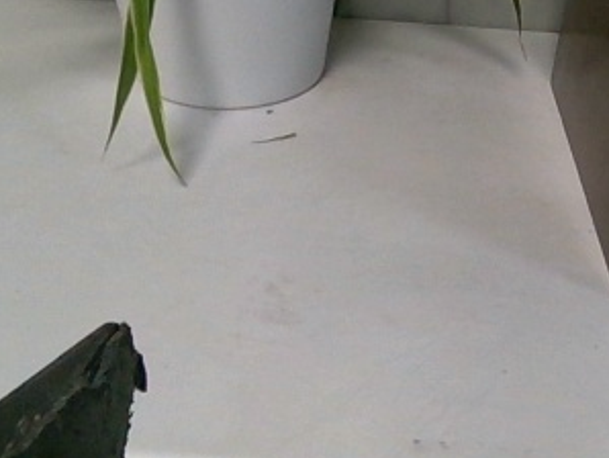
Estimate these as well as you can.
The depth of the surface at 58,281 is 42 cm.
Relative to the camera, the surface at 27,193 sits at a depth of 48 cm.
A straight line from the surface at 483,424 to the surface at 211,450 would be 11 cm long.
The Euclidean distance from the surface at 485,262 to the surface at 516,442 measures 12 cm.
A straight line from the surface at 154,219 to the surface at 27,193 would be 8 cm long.
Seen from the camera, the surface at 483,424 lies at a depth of 34 cm.
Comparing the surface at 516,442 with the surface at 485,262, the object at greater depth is the surface at 485,262.
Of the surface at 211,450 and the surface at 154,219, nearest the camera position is the surface at 211,450.
